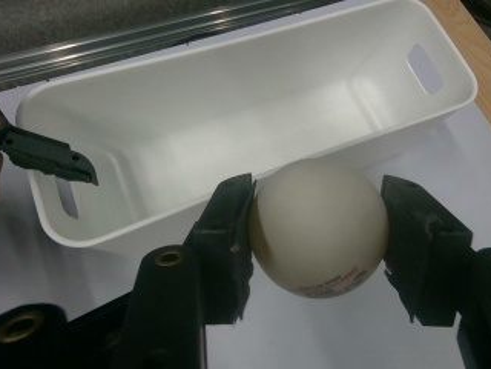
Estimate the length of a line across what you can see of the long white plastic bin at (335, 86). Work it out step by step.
Actual span ~ 27.4 cm
Edge pixels: (30, 184), (471, 75)
Span in the image = sqrt((471 - 30)**2 + (184 - 75)**2) = 454 px
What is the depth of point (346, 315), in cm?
25.8
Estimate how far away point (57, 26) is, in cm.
111.3
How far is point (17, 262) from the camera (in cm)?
24.1
